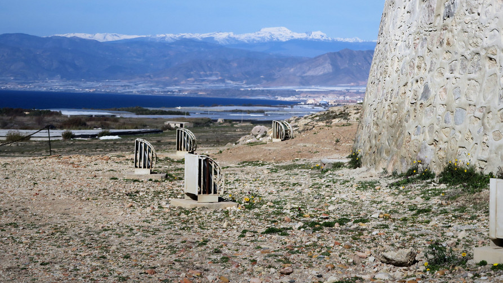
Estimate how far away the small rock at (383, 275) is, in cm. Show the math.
Edges: (374, 276), (392, 278)
Real size ~ 19.9 cm
Size in pixels = sqrt((392 - 374)**2 + (278 - 276)**2) = 18 px
Focal length ~ 590 px
Depth = focal length * real size / size in pixels = 590 * 19.9 / 18 = 652.3 cm
